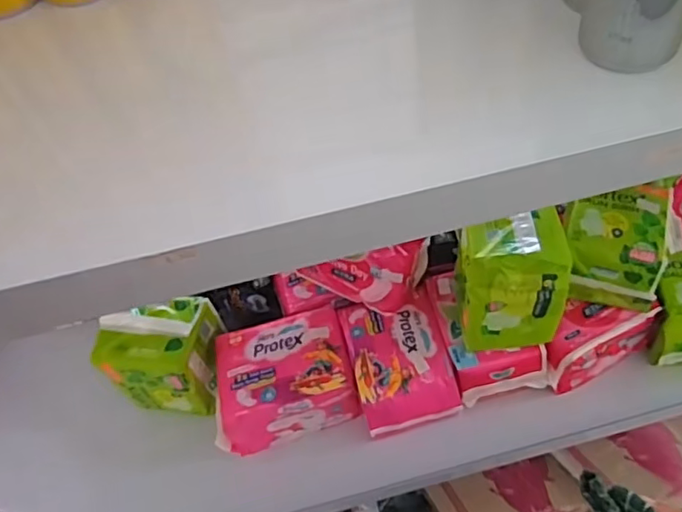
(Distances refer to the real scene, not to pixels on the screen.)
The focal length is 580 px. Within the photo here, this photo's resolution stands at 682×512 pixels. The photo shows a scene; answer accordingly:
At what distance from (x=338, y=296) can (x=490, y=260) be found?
0.648 feet

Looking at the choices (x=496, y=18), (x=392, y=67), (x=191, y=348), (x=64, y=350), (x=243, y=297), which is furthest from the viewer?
(x=64, y=350)

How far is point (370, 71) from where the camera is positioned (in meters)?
0.514

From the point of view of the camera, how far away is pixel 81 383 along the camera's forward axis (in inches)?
30.65

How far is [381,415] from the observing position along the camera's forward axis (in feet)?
1.794

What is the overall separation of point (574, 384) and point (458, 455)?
298mm

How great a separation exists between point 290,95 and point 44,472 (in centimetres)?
55.3

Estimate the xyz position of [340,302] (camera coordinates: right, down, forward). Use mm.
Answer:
(1, 50, 620)

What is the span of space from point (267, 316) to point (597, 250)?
0.369 meters

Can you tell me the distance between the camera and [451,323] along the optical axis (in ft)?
1.848

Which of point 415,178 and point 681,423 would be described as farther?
point 681,423

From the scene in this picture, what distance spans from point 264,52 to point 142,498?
0.594m

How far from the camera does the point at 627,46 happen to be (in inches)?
10.67

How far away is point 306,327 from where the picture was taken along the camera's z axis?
58.9 centimetres

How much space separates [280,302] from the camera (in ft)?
2.120

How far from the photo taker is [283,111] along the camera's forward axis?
1.688 ft

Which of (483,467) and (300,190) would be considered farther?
(483,467)

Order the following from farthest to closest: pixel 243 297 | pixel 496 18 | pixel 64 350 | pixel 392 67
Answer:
pixel 64 350 > pixel 243 297 > pixel 392 67 > pixel 496 18

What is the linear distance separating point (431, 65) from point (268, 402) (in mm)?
337

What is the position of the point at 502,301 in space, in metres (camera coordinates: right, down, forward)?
(0.142, 0.040, 0.491)

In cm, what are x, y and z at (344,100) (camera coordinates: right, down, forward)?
(0.4, -14.0, 51.9)

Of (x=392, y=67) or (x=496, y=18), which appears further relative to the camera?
(x=392, y=67)

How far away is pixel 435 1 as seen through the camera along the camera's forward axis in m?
0.411
